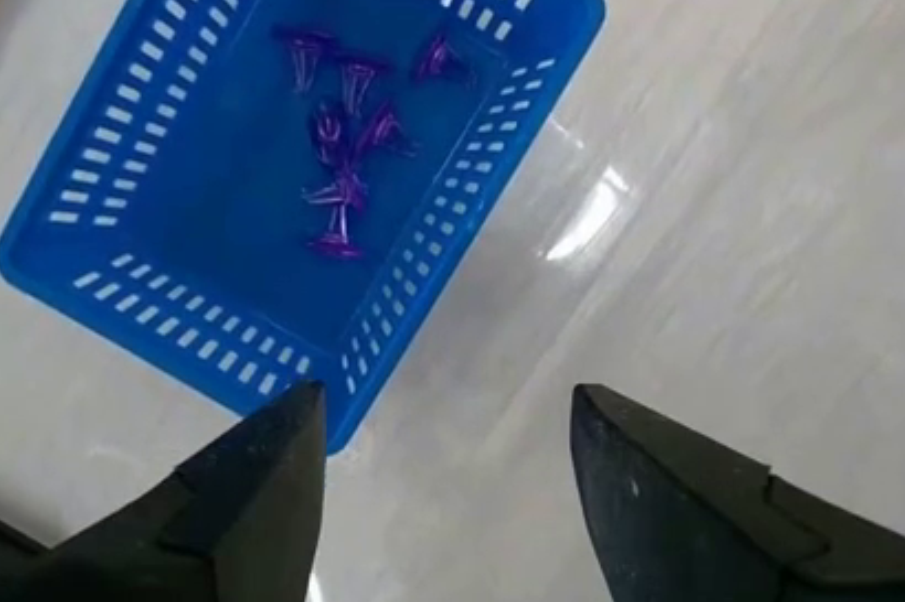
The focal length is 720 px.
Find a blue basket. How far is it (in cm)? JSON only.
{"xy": [162, 226], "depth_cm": 24.8}
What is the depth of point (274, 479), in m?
0.074
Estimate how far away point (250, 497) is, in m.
0.069
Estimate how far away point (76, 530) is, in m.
0.269
